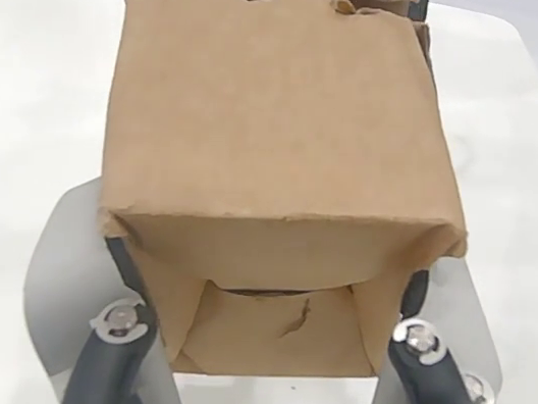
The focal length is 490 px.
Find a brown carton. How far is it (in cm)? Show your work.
Position in the image: (281, 182)
Endpoints: (104, 158), (455, 180)
Apparent size = sqrt((455 - 104)^2 + (180 - 158)^2) = 352 px
True size: about 7.7 cm
Distance from the camera = focal length * true size / apparent size = 490 * 7.7 / 352 = 10.7 cm
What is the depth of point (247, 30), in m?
0.13
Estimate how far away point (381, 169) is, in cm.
10.8
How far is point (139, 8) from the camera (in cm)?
12.9
